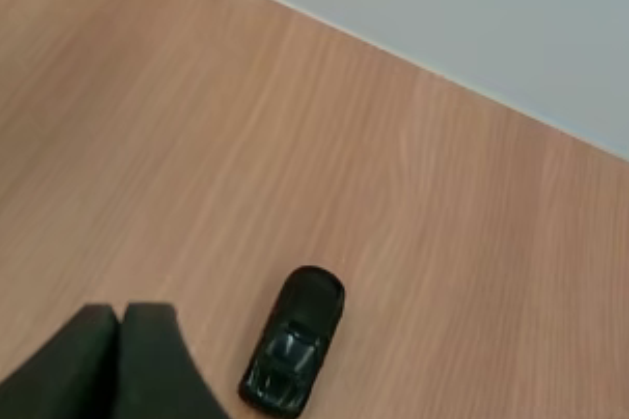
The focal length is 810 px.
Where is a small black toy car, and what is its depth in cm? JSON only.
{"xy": [291, 345], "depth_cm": 32.6}
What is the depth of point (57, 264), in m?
0.344
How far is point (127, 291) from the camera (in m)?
0.344
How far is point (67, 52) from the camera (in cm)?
41.9
